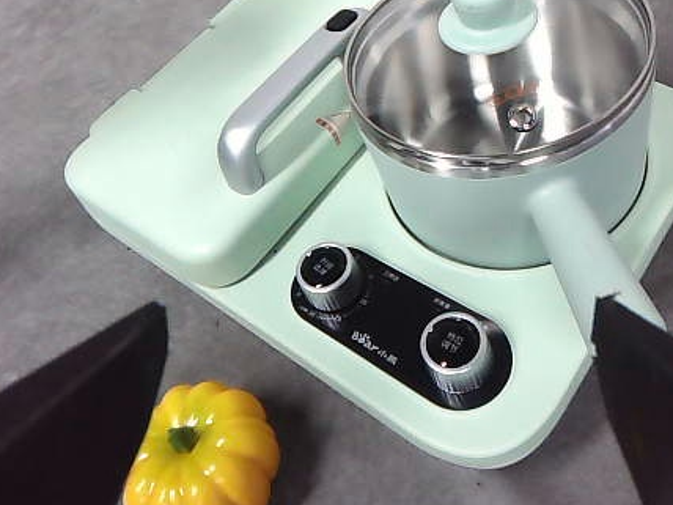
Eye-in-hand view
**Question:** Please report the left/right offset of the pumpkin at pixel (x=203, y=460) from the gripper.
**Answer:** 88 millimetres left

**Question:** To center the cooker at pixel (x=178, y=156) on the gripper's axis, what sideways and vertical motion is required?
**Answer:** 127 millimetres left, 91 millimetres down

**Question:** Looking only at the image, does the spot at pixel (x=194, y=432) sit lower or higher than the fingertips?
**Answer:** Lower

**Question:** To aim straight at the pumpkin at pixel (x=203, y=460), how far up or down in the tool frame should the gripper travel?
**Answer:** 200 millimetres down

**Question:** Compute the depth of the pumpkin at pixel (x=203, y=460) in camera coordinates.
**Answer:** About 357 millimetres

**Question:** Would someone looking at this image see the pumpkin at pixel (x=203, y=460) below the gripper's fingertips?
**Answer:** Yes

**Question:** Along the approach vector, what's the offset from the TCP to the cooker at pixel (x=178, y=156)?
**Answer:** About 312 millimetres

